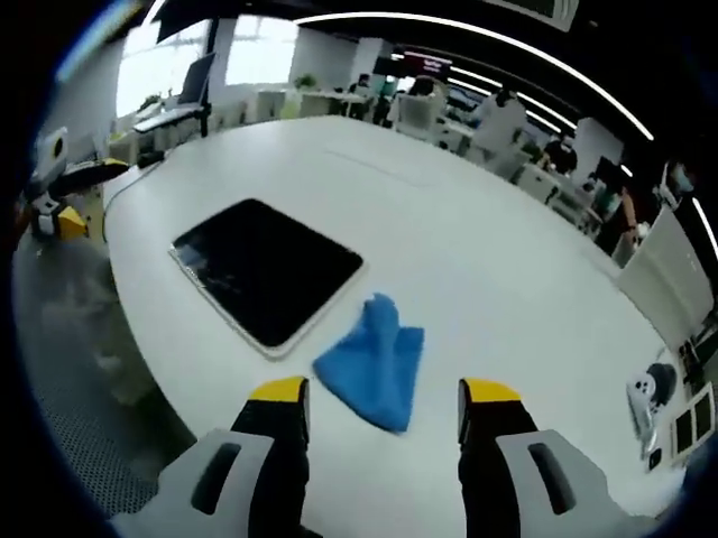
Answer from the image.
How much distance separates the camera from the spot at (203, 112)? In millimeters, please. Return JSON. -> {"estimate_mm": 641}
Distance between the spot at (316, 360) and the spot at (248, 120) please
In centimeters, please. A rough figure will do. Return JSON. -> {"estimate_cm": 562}
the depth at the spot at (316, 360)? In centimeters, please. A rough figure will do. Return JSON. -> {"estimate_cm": 18}
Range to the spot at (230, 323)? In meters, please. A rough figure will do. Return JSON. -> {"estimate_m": 0.19}
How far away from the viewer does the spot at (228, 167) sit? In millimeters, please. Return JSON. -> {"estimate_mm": 421}
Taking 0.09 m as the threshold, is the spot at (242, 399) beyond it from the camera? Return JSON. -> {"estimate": true}
